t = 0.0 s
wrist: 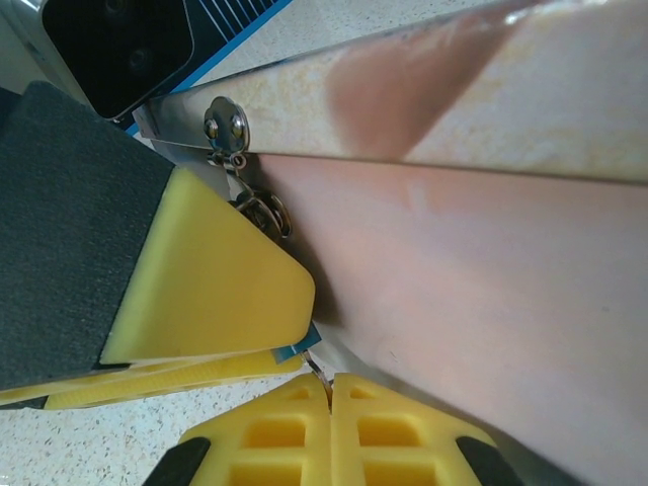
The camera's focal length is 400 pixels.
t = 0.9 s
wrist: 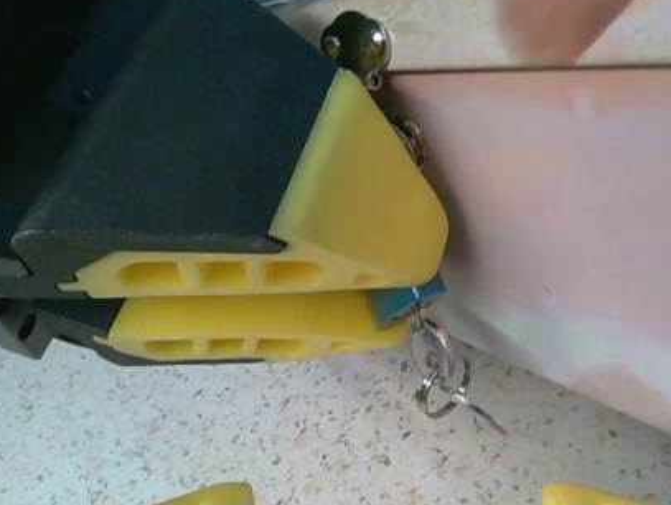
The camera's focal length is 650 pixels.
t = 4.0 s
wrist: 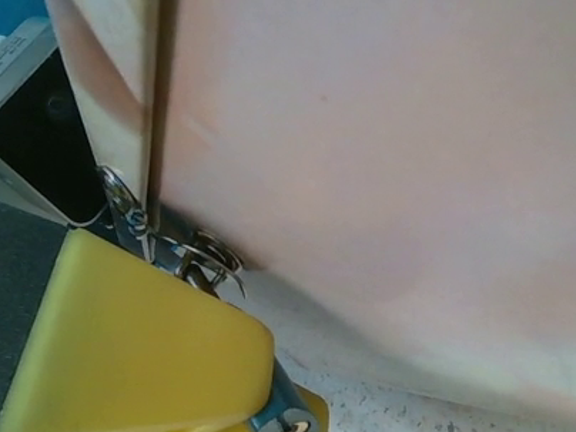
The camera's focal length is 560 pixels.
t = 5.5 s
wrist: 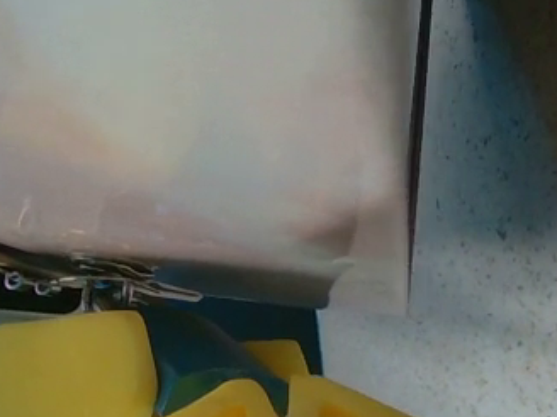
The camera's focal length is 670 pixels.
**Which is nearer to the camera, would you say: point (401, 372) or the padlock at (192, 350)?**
The padlock at (192, 350).

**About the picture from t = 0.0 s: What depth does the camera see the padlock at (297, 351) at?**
8.8cm.

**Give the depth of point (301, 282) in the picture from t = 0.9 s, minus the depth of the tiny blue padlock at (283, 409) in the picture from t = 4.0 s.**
2.6cm.

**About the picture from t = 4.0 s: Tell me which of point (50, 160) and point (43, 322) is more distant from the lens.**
Point (50, 160).

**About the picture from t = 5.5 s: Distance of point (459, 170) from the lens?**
27.3cm.

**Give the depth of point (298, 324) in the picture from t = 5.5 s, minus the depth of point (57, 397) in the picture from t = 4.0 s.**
68.7cm.

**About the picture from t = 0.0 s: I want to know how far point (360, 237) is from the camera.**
7.3cm.

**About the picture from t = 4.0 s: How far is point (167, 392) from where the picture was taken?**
8.2cm.

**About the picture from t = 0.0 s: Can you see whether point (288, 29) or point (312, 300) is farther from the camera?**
Point (288, 29).

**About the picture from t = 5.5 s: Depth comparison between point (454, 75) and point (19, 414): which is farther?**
Point (454, 75).

